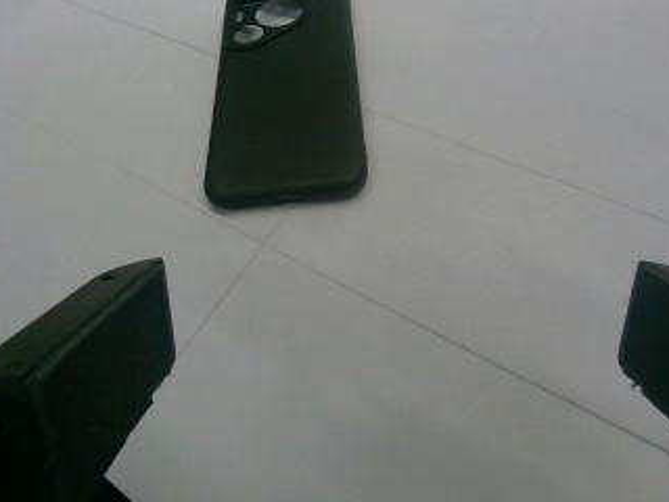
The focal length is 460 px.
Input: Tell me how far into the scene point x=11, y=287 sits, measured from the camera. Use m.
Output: approx. 0.216 metres
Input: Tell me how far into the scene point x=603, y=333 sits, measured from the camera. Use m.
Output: approx. 0.170 metres
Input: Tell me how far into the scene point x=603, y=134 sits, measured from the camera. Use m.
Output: approx. 0.213 metres
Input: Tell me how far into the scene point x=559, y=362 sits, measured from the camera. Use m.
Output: approx. 0.168 metres
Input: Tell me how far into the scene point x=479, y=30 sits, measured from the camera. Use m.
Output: approx. 0.258 metres
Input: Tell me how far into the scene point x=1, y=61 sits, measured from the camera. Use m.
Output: approx. 0.301 metres
